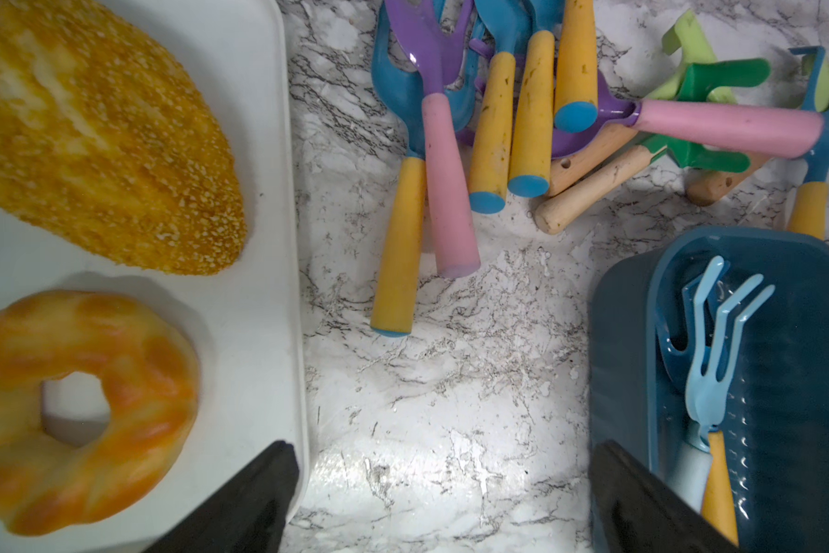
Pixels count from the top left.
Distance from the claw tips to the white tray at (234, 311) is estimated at 5.8 inches.
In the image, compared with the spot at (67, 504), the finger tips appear higher.
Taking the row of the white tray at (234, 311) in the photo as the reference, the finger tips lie below it.
